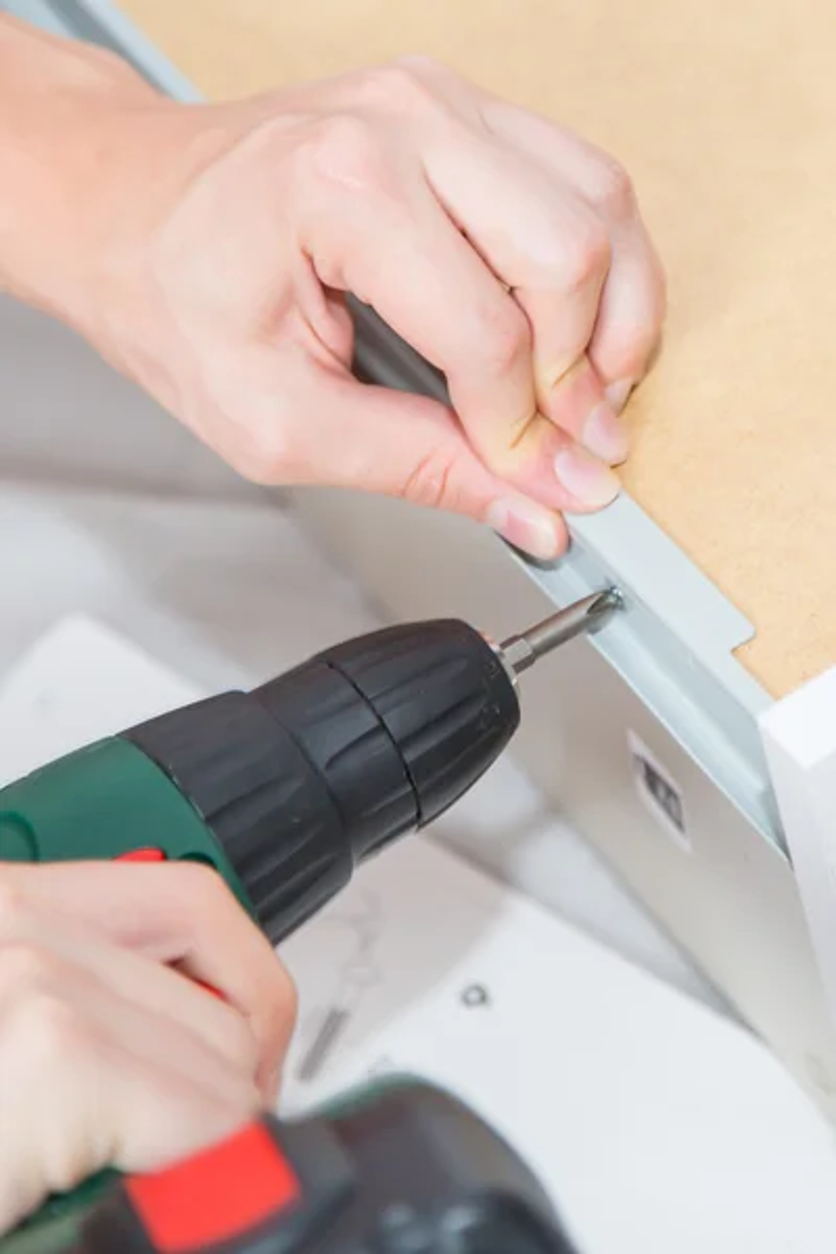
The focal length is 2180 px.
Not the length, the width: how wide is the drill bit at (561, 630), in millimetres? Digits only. 6
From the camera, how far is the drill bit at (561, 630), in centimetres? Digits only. 46
